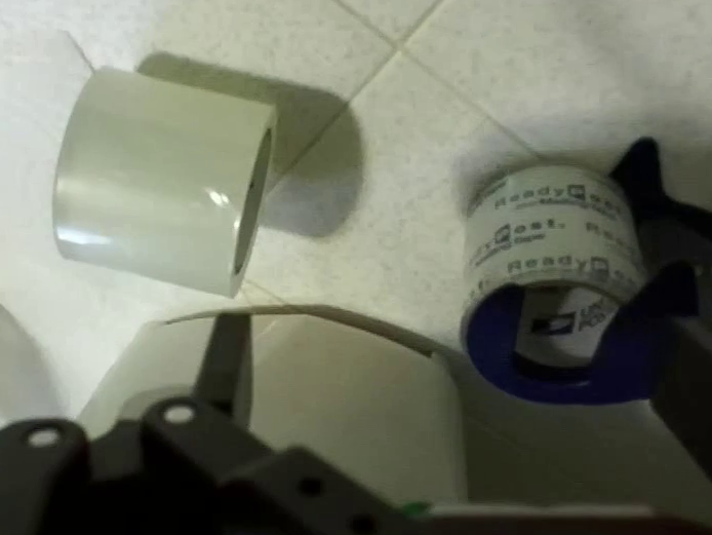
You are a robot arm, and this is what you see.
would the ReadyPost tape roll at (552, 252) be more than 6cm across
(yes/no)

No.

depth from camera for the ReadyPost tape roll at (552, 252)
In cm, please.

Roughly 19.8cm.

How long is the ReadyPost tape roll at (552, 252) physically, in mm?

Roughly 69mm.

